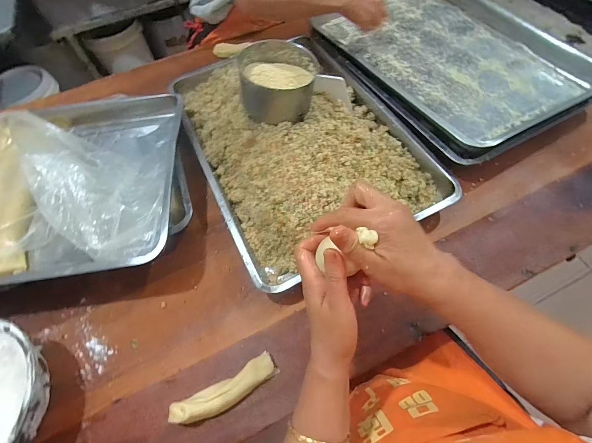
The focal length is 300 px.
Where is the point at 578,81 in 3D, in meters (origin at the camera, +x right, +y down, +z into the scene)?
(0.593, -0.294, 0.625)

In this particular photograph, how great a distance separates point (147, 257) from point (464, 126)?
0.616m

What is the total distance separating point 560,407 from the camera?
0.898 feet

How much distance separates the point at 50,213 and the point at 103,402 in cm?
29.9

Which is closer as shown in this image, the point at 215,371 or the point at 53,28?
the point at 215,371

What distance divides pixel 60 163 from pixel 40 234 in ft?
0.437

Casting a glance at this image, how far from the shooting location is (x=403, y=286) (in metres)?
0.285

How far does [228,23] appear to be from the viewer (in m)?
0.851

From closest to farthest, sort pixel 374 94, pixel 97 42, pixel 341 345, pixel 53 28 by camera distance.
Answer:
pixel 341 345 < pixel 374 94 < pixel 53 28 < pixel 97 42

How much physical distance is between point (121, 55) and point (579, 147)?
1.897m

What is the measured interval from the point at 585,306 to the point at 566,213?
38.85 inches

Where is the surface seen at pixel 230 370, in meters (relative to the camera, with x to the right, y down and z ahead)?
(-0.108, 0.246, 0.491)

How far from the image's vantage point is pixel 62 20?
1.311 m

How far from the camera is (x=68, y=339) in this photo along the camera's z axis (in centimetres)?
48.3

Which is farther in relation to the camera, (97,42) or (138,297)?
(97,42)

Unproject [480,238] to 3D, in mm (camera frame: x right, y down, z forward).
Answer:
(320, 29, 517)

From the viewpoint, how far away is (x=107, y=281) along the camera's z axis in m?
0.528

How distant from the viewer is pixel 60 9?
4.232 ft

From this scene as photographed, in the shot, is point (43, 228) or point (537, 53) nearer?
point (43, 228)

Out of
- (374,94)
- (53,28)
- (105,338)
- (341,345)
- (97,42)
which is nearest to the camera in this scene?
(341,345)

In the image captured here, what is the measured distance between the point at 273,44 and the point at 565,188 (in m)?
0.603

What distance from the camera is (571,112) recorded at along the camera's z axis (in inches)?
23.45

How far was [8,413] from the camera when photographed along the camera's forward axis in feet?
1.407
